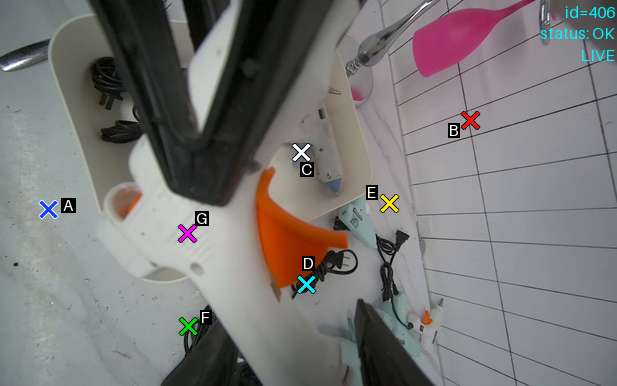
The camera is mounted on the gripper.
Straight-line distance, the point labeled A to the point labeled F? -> around 196 millimetres
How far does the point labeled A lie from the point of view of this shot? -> around 227 millimetres
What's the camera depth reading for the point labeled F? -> around 277 millimetres
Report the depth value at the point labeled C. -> around 379 millimetres
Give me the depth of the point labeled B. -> around 472 millimetres
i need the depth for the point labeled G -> around 75 millimetres
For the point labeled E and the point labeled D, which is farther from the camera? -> the point labeled E
